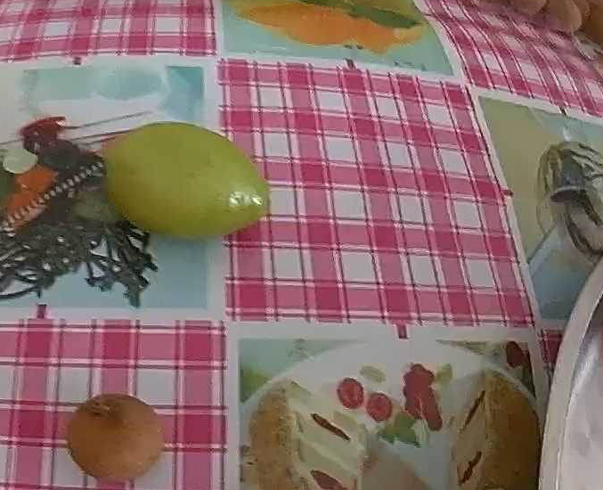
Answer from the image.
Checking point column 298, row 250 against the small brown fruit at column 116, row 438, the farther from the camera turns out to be point column 298, row 250.
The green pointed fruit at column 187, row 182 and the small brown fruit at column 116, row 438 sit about 8.0cm from each other.
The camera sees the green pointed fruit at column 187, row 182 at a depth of 16.7cm.
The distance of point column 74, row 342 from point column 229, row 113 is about 11.5cm.
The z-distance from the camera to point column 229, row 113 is 22.5cm.
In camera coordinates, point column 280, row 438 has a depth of 16.4cm.
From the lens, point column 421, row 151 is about 23.6cm away.
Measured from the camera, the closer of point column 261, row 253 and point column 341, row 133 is point column 261, row 253.
